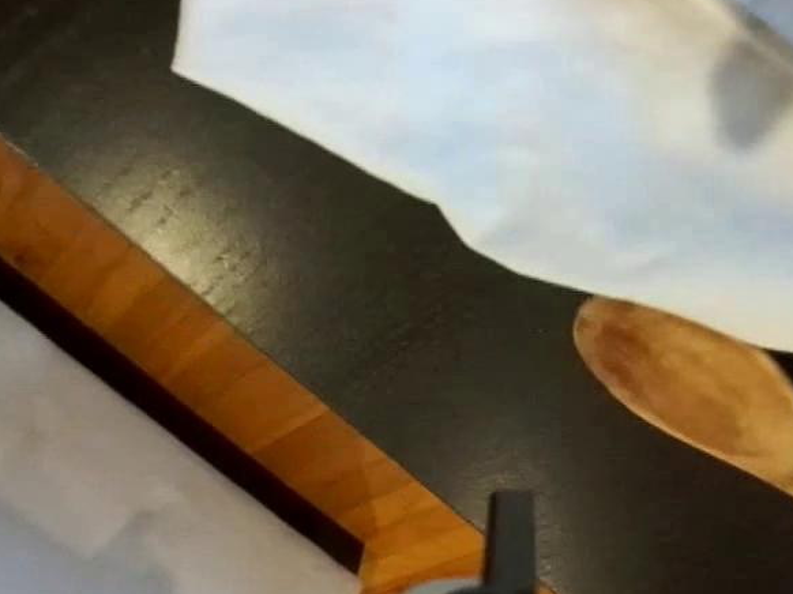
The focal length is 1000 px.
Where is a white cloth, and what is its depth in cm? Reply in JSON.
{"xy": [521, 66], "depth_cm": 21.6}
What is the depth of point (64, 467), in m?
1.620
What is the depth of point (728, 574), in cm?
36.3
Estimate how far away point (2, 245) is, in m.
1.603
